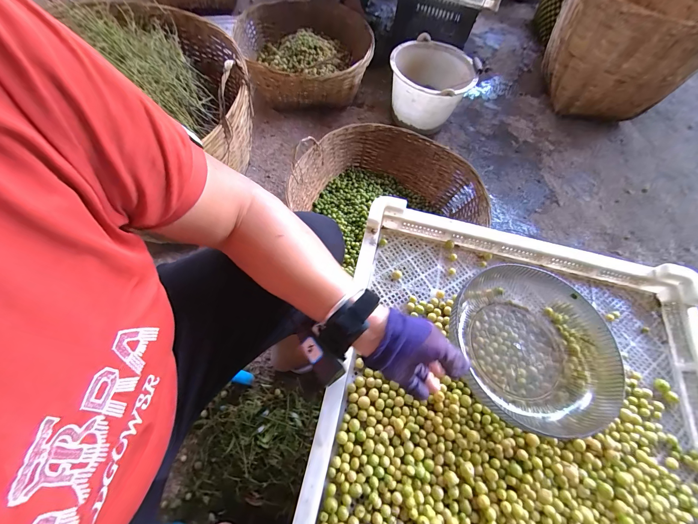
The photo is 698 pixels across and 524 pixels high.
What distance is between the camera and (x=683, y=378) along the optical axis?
480 mm

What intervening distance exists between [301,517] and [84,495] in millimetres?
233

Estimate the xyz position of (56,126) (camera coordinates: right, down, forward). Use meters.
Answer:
(-0.168, -0.078, 0.169)

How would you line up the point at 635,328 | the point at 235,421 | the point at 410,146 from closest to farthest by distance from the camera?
1. the point at 635,328
2. the point at 235,421
3. the point at 410,146

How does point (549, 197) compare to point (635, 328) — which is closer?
point (635, 328)

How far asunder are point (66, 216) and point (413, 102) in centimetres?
110.8

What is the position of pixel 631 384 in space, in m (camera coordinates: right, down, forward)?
(0.449, 0.195, 0.468)

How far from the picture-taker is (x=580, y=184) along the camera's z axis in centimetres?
111.5

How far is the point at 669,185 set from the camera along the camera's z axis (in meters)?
1.122

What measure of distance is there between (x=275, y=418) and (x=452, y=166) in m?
0.842

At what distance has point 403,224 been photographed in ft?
1.842

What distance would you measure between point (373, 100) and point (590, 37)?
2.516 ft

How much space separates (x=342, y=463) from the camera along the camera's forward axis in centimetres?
39.4

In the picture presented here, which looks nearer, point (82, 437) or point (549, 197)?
point (82, 437)

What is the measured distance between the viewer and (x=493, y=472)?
404mm

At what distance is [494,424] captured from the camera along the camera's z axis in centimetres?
42.7

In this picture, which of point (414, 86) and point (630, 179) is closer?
point (414, 86)

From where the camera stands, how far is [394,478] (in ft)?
1.286

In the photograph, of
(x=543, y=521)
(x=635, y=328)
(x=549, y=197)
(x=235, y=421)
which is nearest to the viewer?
(x=543, y=521)

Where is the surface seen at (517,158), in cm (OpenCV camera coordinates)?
(65.9, -40.6, 115.4)

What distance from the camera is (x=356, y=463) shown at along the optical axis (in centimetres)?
39.6

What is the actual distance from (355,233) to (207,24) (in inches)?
25.56

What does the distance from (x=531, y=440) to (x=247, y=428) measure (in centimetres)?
54.2
